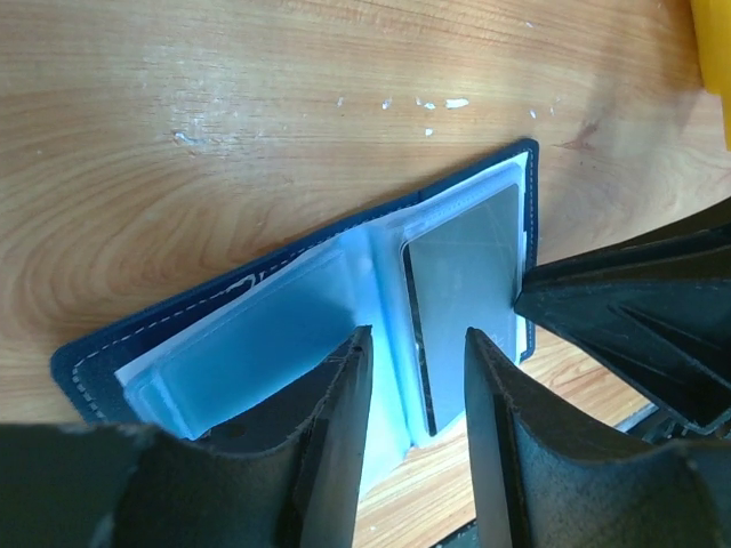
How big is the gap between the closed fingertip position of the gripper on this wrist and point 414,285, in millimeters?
17

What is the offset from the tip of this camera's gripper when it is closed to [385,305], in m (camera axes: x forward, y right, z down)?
(0.007, -0.009, -0.009)

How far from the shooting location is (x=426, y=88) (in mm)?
142

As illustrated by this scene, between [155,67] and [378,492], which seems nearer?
[155,67]

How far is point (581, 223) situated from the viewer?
0.708 feet

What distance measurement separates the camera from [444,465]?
8.84 inches

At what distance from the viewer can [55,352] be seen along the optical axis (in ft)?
0.371

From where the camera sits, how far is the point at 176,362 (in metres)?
0.122

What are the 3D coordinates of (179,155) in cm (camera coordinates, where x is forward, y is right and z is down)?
(11.3, -4.0, -2.6)

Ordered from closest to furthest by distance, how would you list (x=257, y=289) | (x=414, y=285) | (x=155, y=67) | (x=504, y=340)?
(x=155, y=67)
(x=257, y=289)
(x=414, y=285)
(x=504, y=340)

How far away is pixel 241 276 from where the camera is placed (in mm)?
130

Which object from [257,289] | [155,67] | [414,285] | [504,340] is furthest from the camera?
[504,340]

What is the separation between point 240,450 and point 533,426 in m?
0.043

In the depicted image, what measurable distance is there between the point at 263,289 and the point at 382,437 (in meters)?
0.076

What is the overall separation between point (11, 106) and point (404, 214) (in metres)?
0.093

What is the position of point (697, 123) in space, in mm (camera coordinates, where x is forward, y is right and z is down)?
(246, 178, -81)

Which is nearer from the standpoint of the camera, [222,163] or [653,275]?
[222,163]

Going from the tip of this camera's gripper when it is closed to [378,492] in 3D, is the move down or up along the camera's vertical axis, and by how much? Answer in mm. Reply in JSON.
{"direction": "down", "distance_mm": 71}

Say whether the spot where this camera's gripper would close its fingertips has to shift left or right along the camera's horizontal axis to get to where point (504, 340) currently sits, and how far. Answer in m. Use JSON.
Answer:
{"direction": "right", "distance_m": 0.040}

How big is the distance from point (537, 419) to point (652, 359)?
0.118 meters

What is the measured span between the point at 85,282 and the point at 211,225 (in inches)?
1.14

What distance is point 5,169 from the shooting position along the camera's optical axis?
0.098 metres

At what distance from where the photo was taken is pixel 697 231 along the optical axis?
0.506 feet

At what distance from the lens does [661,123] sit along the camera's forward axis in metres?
0.225

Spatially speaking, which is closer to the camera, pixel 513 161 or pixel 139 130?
pixel 139 130

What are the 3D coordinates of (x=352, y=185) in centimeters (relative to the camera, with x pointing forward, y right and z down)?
(14.0, -0.3, -2.5)

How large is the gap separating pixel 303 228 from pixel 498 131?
0.253ft
